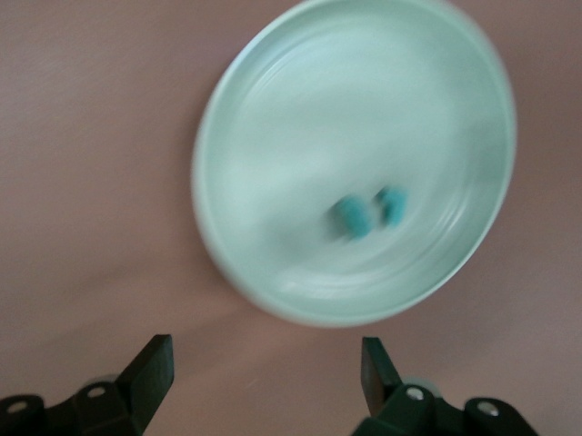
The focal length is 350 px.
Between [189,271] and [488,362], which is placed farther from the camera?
[488,362]

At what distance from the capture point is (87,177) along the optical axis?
199 millimetres

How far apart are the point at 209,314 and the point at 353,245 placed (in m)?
0.110

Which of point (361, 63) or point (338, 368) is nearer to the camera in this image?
point (361, 63)

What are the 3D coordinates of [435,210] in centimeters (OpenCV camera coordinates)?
(10.0, -0.6, 24.7)

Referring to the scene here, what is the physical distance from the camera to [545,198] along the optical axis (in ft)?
0.893

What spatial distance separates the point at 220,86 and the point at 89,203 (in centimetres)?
10.4

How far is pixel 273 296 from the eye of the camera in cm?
22.3

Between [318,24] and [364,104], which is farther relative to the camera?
[364,104]

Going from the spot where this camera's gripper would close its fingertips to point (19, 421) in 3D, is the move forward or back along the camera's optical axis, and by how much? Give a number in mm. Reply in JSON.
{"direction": "back", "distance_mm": 70}

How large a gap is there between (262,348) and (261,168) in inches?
5.39

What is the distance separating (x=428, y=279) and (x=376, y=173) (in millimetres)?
86

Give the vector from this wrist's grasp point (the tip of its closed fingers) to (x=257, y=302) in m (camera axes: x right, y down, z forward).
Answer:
(-0.014, -0.001, 0.084)

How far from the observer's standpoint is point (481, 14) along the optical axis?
0.711 feet

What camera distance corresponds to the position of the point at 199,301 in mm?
239

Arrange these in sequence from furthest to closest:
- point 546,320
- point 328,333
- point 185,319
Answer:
point 546,320 > point 328,333 > point 185,319

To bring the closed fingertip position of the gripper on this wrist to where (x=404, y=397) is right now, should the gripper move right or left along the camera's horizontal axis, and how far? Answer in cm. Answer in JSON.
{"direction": "right", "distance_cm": 4.4}

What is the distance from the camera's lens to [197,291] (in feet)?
0.774

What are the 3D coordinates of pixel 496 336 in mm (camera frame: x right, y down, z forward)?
(180, 104, 310)

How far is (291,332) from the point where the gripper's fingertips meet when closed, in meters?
0.103

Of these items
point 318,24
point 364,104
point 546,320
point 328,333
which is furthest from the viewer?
point 546,320

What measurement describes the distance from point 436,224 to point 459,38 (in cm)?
11.9

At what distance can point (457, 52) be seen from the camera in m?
0.201

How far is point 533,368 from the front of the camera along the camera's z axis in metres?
0.334

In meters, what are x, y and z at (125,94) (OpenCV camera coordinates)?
(-0.091, -0.068, 0.189)

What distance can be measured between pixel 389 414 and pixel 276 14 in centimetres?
19.6

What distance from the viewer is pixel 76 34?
0.177 metres
